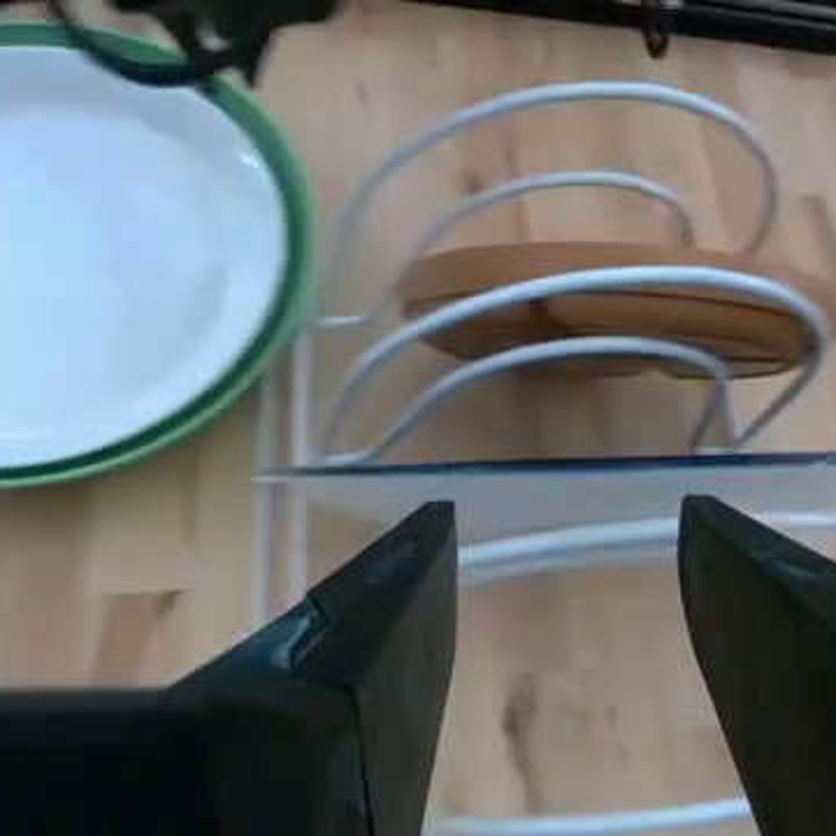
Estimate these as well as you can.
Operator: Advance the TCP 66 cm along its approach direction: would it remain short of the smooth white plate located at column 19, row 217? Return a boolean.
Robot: false
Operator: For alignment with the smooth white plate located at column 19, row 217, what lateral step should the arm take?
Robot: 24.4 cm to the left
